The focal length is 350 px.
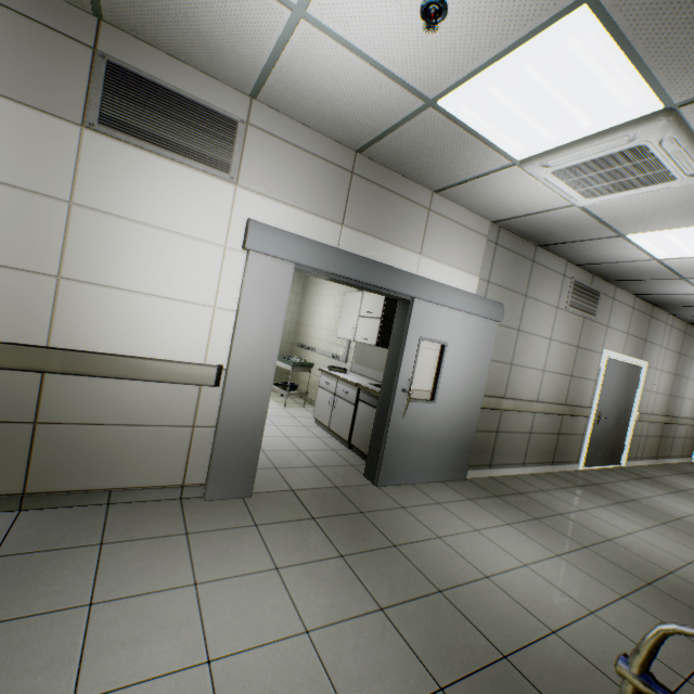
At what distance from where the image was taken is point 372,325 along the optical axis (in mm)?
5070

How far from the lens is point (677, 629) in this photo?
574 millimetres

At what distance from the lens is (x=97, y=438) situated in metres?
2.55

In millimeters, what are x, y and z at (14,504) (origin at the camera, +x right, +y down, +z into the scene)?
(-2247, 1067, 2346)

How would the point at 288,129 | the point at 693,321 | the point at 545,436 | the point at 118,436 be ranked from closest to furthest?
the point at 118,436 → the point at 288,129 → the point at 545,436 → the point at 693,321

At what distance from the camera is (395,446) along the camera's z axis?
12.8 ft

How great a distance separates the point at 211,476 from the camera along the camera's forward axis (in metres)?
2.92

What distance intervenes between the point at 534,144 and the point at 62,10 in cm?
329

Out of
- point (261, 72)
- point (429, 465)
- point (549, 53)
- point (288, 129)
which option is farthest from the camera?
point (429, 465)

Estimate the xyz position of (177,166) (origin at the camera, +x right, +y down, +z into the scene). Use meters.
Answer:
(-1.26, -1.34, 2.58)

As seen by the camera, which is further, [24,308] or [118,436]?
[118,436]

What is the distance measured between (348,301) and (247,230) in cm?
311

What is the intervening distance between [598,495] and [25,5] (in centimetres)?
756

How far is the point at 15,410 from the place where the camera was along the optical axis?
2.30m

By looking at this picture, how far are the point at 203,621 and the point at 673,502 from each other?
6871mm

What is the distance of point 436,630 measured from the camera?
80.0 inches

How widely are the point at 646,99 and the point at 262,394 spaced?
3277mm

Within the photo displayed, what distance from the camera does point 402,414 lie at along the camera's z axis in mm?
3881

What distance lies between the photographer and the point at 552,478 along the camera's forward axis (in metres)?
5.38

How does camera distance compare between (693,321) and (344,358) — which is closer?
(344,358)

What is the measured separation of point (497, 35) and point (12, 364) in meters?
3.44

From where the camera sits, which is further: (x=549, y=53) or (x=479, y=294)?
(x=479, y=294)

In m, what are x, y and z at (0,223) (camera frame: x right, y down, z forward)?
(-2.15, -0.76, 2.15)
